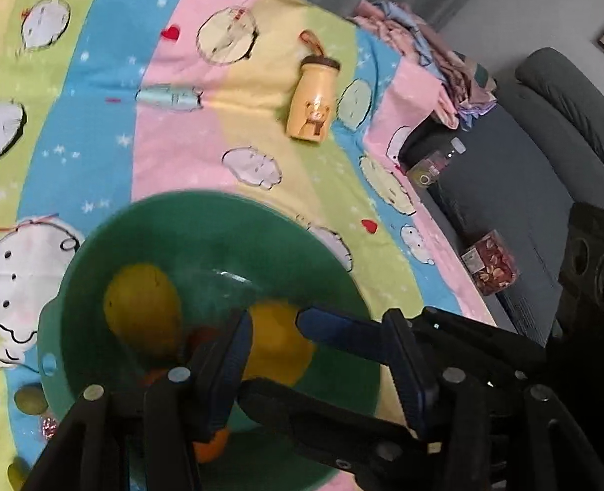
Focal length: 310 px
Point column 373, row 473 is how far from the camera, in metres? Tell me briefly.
From the lens, point column 373, row 473 is about 0.06 m away.
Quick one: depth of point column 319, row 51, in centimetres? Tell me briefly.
Measured from the camera, point column 319, row 51 is 43 cm away.
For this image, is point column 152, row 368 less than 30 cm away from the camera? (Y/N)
Y.
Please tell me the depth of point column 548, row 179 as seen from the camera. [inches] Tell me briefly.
Relative to the camera, point column 548, row 179 sits at a depth of 24 in.
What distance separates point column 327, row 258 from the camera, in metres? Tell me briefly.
The camera is separated from point column 327, row 258 by 0.24 m.
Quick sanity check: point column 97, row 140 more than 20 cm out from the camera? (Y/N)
Y.
